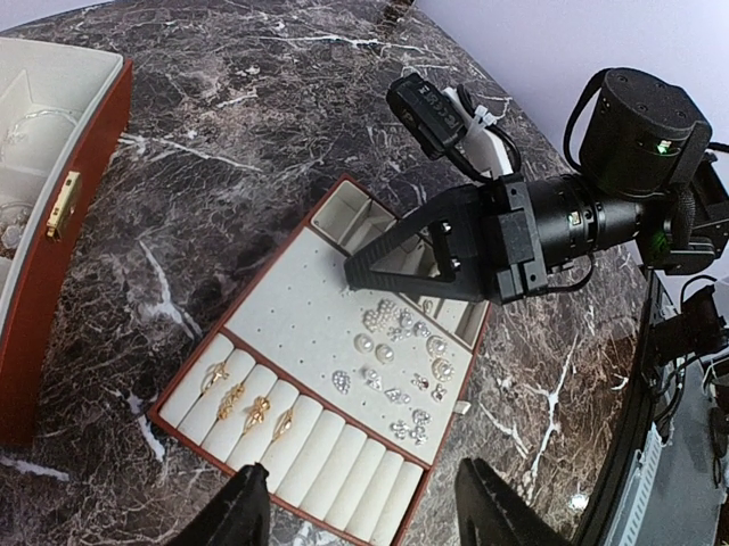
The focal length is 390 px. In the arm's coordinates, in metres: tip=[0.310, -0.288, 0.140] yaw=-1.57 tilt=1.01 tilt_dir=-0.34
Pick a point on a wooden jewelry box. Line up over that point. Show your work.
Wooden jewelry box: at (327, 383)
Where the gripper would land: (255, 473)
Offset right in the picture ≈ 0.033 m
Offset up in the picture ≈ 0.052 m
Picture right, in the arm's axes = (cos(yaw), sin(yaw)) = (cos(-1.57), sin(-1.57)) = (0.001, -1.000)
Picture up, in the arm's axes = (-sin(yaw), cos(yaw)) = (1.000, 0.001)
Move = offset right × picture right + offset up × picture up = 0.033 × (0.001, -1.000) + 0.052 × (1.000, 0.001) = (0.052, -0.033) m
Goal = tip + move = (0.310, -0.288) + (0.052, -0.033) = (0.362, -0.321) m
Distance to move = √(0.052² + (-0.033)²) = 0.062 m
Already lined up (within 0.02 m)? 0.062 ≥ 0.02, so no
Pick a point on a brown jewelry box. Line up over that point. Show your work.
Brown jewelry box: at (308, 222)
Where the gripper would land: (255, 473)
Offset right in the picture ≈ 0.016 m
Offset up in the picture ≈ 0.155 m
Picture right, in the arm's axes = (cos(yaw), sin(yaw)) = (cos(-1.57), sin(-1.57)) = (0.001, -1.000)
Picture up, in the arm's axes = (-sin(yaw), cos(yaw)) = (1.000, 0.001)
Move = offset right × picture right + offset up × picture up = 0.016 × (0.001, -1.000) + 0.155 × (1.000, 0.001) = (0.155, -0.016) m
Goal = tip + move = (0.310, -0.288) + (0.155, -0.016) = (0.465, -0.304) m
Distance to move = √(0.155² + (-0.016)²) = 0.156 m
Already lined up (within 0.02 m)? 0.156 ≥ 0.02, so no
